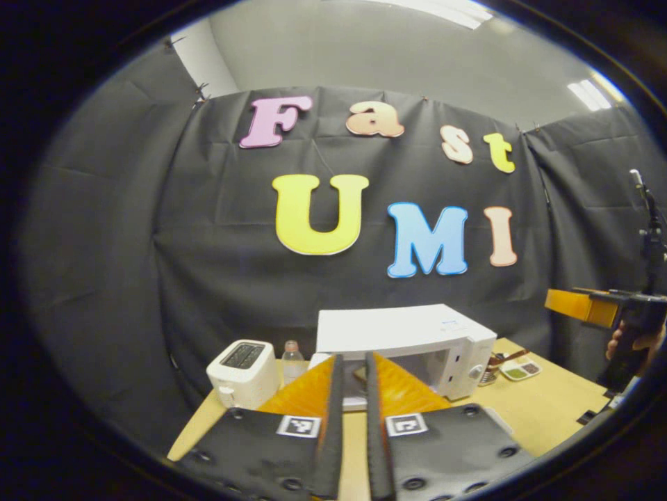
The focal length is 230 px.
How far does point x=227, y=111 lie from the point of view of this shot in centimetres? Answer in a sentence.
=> Point x=227, y=111 sits about 76.6 cm away.
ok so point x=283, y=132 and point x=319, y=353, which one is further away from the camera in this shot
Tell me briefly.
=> Point x=283, y=132, by depth.
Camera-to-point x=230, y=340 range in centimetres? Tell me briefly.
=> Roughly 72.9 cm.
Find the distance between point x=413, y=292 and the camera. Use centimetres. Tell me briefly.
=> 79.9 cm, roughly.
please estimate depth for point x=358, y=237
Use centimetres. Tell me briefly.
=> Estimated at 77.7 cm.
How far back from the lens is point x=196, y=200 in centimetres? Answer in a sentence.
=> I'd say 72.3 cm.
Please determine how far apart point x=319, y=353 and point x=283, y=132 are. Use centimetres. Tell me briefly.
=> Roughly 89.2 cm in a straight line.
